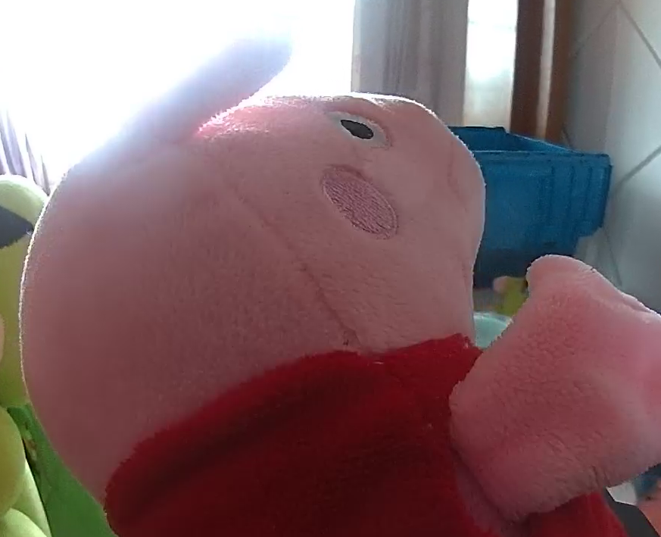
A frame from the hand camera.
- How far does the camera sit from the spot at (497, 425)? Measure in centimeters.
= 5.8
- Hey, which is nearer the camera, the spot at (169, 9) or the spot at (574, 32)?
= spot at (574, 32)
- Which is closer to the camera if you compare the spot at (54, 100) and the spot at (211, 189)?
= spot at (211, 189)
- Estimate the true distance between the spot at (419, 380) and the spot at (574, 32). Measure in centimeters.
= 139.9
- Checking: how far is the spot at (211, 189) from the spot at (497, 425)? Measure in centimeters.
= 5.4
